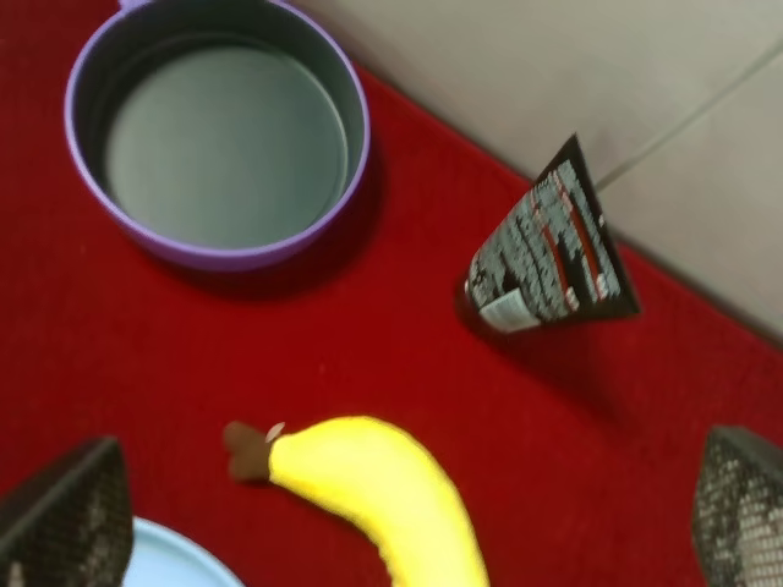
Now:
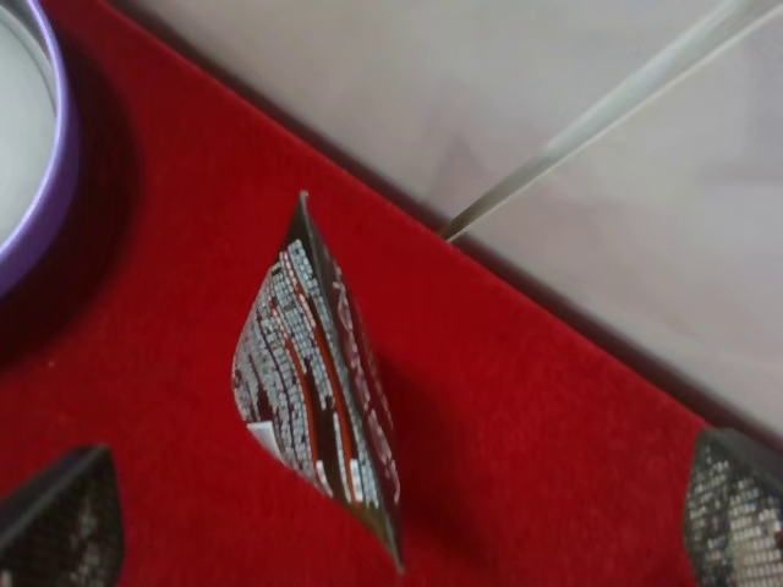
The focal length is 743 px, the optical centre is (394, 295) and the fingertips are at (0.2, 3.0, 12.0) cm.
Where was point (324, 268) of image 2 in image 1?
[583, 173]
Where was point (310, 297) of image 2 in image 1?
[571, 193]
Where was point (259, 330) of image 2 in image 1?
[518, 230]
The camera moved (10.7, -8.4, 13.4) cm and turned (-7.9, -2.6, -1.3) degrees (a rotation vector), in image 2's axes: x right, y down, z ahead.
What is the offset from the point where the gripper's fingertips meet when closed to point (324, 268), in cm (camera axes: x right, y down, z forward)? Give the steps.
Same point in image 1: (583, 173)
Lens distortion: small
Corrected for the turn = (583, 173) rotated by (7.9, 2.6, 1.3) degrees = (630, 67)
Shift in x = 630 - 324 = 306 px
Pixels from centre = 630 - 394 = 236 px
Depth = (focal length * move right - pixels from centre * move ahead) / shift = (743 * 10.7 - 236 * 13.4) / 306 = (7950.1 - 3162.4) / 306 = 4787.7 / 306 = 15.6 cm
Right of the camera = (x - centre x) * depth / focal length = (324 - 394) * 15.6 / 743 = -1.5 cm
Down from the camera = (y - centre y) * depth / focal length = (268 - 295) * 15.6 / 743 = -0.6 cm
From the fingertips = (right, down, depth) - fingertips = (-1.5, -0.6, 15.6) - (0.2, 3.0, 12.0) = (-1.7, -3.6, 3.6) cm
If I closed now, would that point be between the fingertips? no
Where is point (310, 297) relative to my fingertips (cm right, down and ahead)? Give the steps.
Same point in image 1: (571, 193)
Lens distortion: small
Corrected for the turn = (571, 193) rotated by (7.9, 2.6, 1.3) degrees = (616, 89)
Shift in x = 616 - 310 = 306 px
Pixels from centre = 616 - 394 = 222 px
Depth = (focal length * move right - pixels from centre * move ahead) / shift = (743 * 10.7 - 222 * 13.4) / 306 = (7950.1 - 2974.8) / 306 = 4975.3 / 306 = 16.3 cm
Right of the camera = (x - centre x) * depth / focal length = (310 - 394) * 16.3 / 743 = -1.8 cm
Down from the camera = (y - centre y) * depth / focal length = (297 - 295) * 16.3 / 743 = 0.0 cm
From the fingertips = (right, down, depth) - fingertips = (-1.8, 0.0, 16.3) - (0.2, 3.0, 12.0) = (-2.0, -3.0, 4.3) cm
If I closed now, would that point be between the fingertips? no
